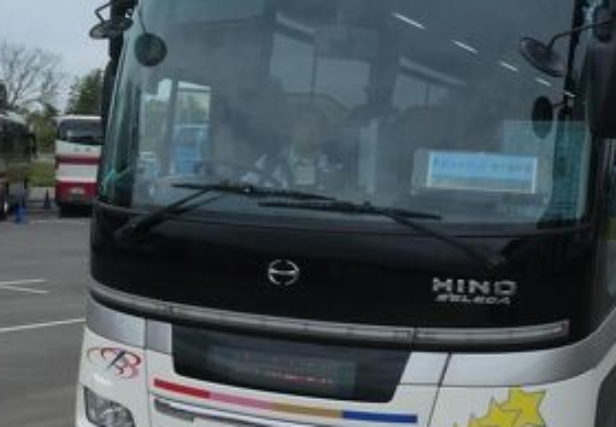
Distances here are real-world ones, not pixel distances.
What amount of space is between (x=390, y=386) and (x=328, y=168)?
90 cm

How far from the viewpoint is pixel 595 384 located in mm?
4140

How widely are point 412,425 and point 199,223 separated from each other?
1210mm

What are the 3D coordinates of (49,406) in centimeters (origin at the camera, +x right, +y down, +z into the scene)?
(-197, 148, 850)

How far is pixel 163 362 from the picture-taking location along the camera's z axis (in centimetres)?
456

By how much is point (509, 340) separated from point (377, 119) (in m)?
1.02

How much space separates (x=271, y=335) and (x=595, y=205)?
1.36 metres

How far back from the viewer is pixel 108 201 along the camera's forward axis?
4.87m

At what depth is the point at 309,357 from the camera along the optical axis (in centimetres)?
421

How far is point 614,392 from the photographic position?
446cm

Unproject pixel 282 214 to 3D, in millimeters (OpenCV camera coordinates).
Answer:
(-97, 5, 4314)

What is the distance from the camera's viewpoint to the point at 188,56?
15.8 feet

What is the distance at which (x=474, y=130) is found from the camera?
13.6 feet

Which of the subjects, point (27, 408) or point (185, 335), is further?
point (27, 408)

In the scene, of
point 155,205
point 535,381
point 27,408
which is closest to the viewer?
point 535,381

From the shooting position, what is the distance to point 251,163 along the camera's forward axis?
448 cm

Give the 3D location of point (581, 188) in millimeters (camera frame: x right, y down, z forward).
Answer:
(1043, -98, 4059)

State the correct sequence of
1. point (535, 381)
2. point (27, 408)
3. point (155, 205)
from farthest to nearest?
point (27, 408) → point (155, 205) → point (535, 381)

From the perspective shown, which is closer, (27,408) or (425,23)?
(425,23)

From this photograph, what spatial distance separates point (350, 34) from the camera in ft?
14.6

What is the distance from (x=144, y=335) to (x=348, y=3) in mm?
1634

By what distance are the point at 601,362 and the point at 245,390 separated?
1421 mm

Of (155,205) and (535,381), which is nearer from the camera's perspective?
(535,381)
